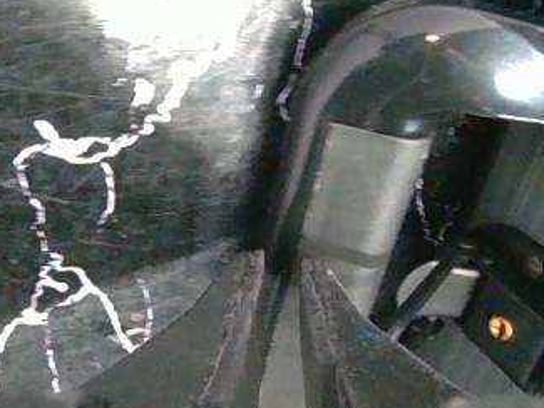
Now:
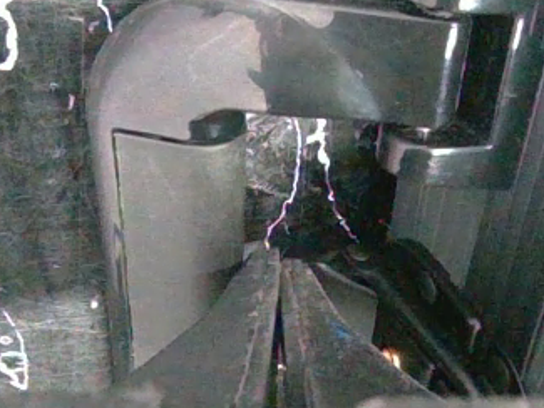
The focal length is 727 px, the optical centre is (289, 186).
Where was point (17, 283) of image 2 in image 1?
[164, 261]
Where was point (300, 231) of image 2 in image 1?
hidden
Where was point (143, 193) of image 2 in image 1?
[334, 179]
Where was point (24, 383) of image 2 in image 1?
hidden
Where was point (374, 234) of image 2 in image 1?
[439, 219]
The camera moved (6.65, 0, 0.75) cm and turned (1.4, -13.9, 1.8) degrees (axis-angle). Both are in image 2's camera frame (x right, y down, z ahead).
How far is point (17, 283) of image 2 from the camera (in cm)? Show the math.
In image 1: (164, 261)
Lens distortion: small
Corrected for the turn = (164, 261) rotated by (-1.4, 13.9, -1.8) degrees = (344, 279)
Parallax in x = 344 - 17 = 327 px
Pixels from centre = 344 - 289 = 55 px
Depth = (focal length * move right - pixels from centre * move ahead) / parallax = (727 * 6.65 - 55 * 0.75) / 327 = (4834.55 - 41.25) / 327 = 4793.3 / 327 = 14.7 cm
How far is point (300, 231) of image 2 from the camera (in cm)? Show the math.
In image 1: hidden, so can't triangulate
Depth by eye ≈ 16.5 cm
